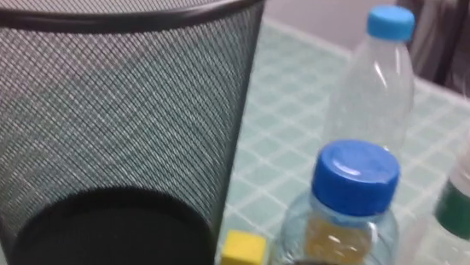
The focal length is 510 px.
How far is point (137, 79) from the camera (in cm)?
25.6
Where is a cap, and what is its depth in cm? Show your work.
Position in the image: (356, 173)
Opposite edges: (315, 167), (395, 187)
Span in pixels = √((395 − 315)² + (187 − 167)²) = 82 px
True span ≈ 3.8 cm
Distance from the camera = focal length × true span / span in pixels = 510 × 3.8 / 82 = 23.6 cm
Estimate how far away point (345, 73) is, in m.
0.405
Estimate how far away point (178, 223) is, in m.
0.345
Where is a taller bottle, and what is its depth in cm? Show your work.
Position in the image: (372, 99)
Opposite edges: (346, 70), (413, 86)
Span in pixels = √((413 − 346)² + (86 − 70)²) = 69 px
True span ≈ 5.0 cm
Distance from the camera = focal length × true span / span in pixels = 510 × 5.0 / 69 = 37.0 cm
